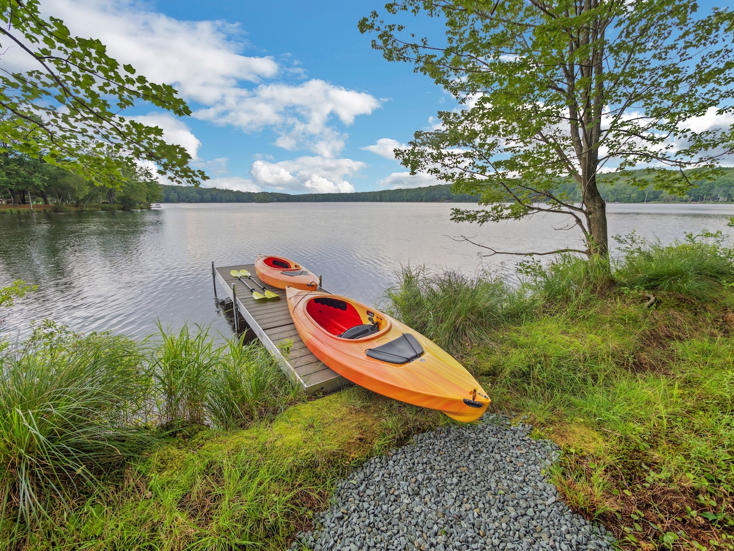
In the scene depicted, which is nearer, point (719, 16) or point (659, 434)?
point (659, 434)

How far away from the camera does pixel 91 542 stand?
1677 millimetres

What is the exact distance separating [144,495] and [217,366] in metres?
1.40

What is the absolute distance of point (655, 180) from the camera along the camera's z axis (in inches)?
185

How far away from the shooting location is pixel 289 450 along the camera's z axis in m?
2.49

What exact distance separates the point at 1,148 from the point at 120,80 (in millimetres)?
1319

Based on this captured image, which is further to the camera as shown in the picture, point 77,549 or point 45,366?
point 45,366

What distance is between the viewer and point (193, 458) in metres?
2.34

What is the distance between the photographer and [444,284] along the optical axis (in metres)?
5.47

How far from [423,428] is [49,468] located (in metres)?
3.04

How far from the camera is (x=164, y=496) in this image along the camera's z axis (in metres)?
2.00

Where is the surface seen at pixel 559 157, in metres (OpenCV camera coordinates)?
(3.75, -2.30, 5.27)

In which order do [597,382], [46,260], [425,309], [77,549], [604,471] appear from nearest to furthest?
[77,549], [604,471], [597,382], [425,309], [46,260]

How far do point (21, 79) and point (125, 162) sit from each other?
0.75 m

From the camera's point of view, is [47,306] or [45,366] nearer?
[45,366]

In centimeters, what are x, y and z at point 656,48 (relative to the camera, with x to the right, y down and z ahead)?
(435, -341, 406)

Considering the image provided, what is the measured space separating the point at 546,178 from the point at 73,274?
55.2 ft

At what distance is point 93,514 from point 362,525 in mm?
1837

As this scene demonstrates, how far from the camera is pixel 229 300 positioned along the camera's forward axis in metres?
10.2

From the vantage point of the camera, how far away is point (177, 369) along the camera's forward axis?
9.32 feet

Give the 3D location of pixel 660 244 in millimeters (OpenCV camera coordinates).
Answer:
(7470, -779, 6879)

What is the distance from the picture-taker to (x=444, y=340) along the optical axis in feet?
14.5

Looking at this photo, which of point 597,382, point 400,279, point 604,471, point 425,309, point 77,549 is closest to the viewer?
point 77,549
